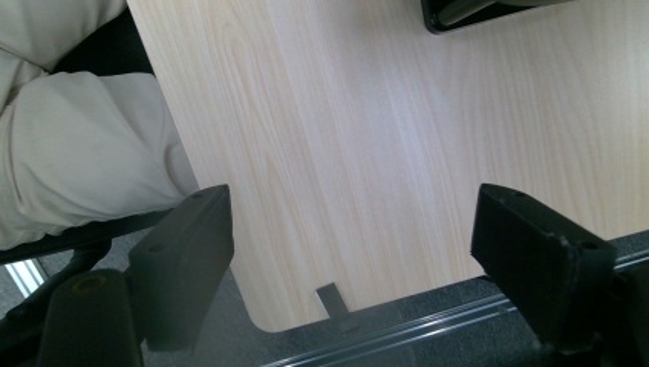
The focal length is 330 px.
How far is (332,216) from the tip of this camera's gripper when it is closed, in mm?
211

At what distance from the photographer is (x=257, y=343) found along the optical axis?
115.0cm

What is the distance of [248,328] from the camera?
1.131 meters

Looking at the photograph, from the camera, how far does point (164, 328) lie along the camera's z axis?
0.228 ft

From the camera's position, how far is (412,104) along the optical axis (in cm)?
29.8

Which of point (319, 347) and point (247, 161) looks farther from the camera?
point (319, 347)

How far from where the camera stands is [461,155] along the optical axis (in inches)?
12.28

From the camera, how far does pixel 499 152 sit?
31.3 centimetres

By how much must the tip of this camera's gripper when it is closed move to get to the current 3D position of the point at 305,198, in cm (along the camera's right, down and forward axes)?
(-2.6, 0.5, 20.4)

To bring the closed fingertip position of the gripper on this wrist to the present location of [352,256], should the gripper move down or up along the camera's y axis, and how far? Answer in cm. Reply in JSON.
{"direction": "down", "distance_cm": 6.4}

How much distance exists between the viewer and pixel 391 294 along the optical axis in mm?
346

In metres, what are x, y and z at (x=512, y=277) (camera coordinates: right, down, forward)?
(0.048, 0.024, 0.084)

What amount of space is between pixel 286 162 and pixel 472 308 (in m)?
1.098

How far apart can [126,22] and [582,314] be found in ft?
1.753

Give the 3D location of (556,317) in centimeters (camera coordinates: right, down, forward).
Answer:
(4.9, 2.8, 7.0)

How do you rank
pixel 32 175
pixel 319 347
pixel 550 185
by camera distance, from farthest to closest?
pixel 319 347 → pixel 32 175 → pixel 550 185

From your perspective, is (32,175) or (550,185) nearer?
(550,185)

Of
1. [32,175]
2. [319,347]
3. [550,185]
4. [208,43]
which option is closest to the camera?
[208,43]

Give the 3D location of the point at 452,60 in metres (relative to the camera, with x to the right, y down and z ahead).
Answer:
(0.113, -0.108, 0.289)

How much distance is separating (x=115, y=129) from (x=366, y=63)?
269 millimetres

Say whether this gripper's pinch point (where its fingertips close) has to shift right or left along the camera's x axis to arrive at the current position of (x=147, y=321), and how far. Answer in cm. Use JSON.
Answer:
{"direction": "left", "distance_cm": 4.6}

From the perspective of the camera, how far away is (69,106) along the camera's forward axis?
0.361 meters

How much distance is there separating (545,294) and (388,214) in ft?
0.826

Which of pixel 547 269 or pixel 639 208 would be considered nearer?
pixel 547 269

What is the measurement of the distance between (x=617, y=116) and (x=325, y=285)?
324 mm

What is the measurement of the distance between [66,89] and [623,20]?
0.561 m

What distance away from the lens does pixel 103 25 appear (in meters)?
0.421
